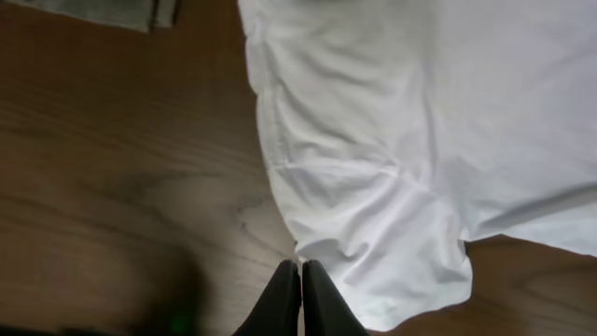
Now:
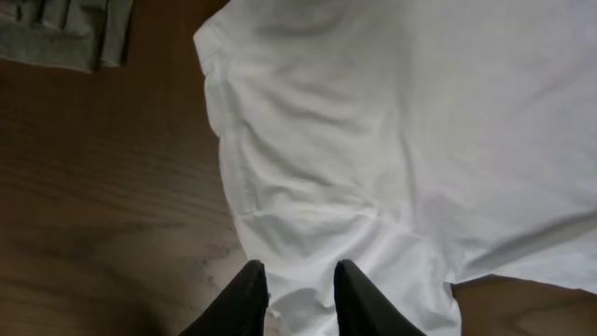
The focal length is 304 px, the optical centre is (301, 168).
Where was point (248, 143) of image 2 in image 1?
[282, 100]
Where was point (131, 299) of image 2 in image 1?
[174, 240]
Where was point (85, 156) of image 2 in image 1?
[138, 108]
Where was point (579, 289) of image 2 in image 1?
[589, 255]
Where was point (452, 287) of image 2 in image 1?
[466, 244]
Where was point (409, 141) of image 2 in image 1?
[432, 104]
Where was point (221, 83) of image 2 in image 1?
[260, 44]
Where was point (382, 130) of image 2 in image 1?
[406, 92]
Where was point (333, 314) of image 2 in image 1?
[353, 263]
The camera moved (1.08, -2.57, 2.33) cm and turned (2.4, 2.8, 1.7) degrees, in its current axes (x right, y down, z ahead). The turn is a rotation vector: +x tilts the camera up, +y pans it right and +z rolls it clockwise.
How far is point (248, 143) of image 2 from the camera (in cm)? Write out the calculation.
Match in image 1: (282, 100)
Lens distortion: small
With the camera's turn undone = (282, 100) rotated by (-2.4, -2.8, -1.7) degrees = (265, 114)
Shift in y = 114 - 143 = -29 px
Pixels from centre = 114 - 168 = -54 px
Depth = (focal length * move down - pixels from centre * move ahead) / shift = (304 * (-2.57) - (-54) * 2.33) / (-29) = (-781.28 - (-125.82)) / (-29) = -655.46 / (-29) = 22.6 cm
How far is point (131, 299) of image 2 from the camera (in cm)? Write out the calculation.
Match in image 1: (174, 240)
Lens distortion: small
With the camera's turn undone = (174, 240) rotated by (-2.4, -2.8, -1.7) degrees = (157, 259)
Shift in y = 259 - 299 = -40 px
Pixels from centre = 259 - 168 = 91 px
Depth = (focal length * move down - pixels from centre * move ahead) / shift = (304 * (-2.57) - 91 * 2.33) / (-40) = (-781.28 - 212.03) / (-40) = -993.31 / (-40) = 24.8 cm
